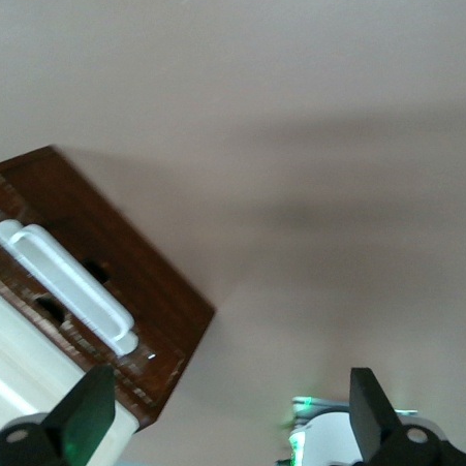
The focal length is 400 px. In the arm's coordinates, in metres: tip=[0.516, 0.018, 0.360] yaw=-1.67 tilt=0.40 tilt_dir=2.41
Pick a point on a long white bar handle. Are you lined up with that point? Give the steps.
Long white bar handle: at (30, 244)
Going straight down, the gripper lands at: (321, 128)
Error right in the picture ≈ -0.304 m
Error up in the picture ≈ -0.108 m
Picture right, in the arm's axes = (cos(yaw), sin(yaw)) = (cos(-1.67), sin(-1.67)) = (-0.099, -0.995)
Picture up, in the arm's axes = (-sin(yaw), cos(yaw)) = (0.995, -0.099)
Move = error right × picture right + error up × picture up = -0.304 × (-0.099, -0.995) + (-0.108) × (0.995, -0.099) = (-0.077, 0.313) m
New position = tip + move = (0.516, 0.018) + (-0.077, 0.313) = (0.439, 0.331) m
Length of the move = √((-0.077)² + 0.313²) = 0.322 m
Lined up (within 0.02 m)? 0.322 ≥ 0.02, so no
